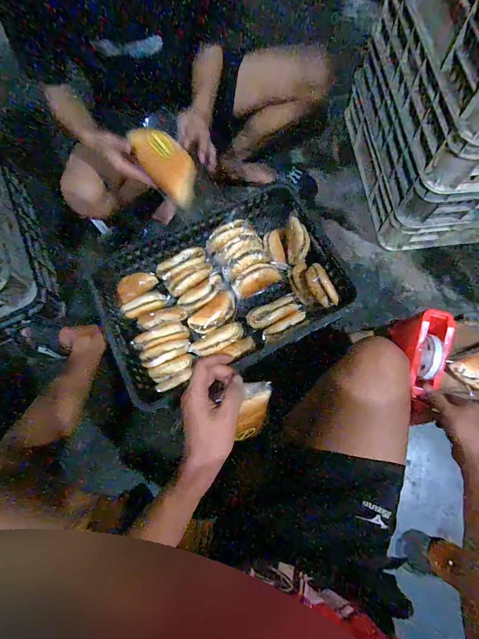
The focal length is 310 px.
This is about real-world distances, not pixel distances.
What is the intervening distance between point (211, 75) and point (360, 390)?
777mm

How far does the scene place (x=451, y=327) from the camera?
560 millimetres

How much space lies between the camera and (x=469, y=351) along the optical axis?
0.633 m

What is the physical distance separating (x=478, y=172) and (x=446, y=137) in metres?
0.103

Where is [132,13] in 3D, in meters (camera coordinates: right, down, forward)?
(-0.198, -0.567, 0.570)

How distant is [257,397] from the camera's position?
1.227 ft

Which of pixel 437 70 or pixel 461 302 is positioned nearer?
pixel 437 70

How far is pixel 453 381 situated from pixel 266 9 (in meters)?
0.946

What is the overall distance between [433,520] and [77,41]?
1.224 meters

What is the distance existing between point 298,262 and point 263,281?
0.112 m

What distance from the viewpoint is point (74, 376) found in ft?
2.511

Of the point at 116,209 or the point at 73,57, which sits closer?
the point at 73,57

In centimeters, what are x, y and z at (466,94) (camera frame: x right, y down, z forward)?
(43.2, -42.8, 58.5)

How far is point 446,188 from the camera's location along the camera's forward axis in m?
0.713

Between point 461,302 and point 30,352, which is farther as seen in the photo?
point 461,302

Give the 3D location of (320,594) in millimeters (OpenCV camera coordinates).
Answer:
(95, 323, 361)

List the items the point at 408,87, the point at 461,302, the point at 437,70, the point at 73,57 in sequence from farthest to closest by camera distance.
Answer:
1. the point at 461,302
2. the point at 408,87
3. the point at 437,70
4. the point at 73,57

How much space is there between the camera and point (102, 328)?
84.3 cm

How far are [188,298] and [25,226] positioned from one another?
1.308 ft

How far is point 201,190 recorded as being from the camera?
2.867 feet

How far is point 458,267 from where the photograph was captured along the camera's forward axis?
945 millimetres

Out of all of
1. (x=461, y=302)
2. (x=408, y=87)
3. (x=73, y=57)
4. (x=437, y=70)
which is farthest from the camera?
(x=461, y=302)

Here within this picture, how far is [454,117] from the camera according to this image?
2.032 feet
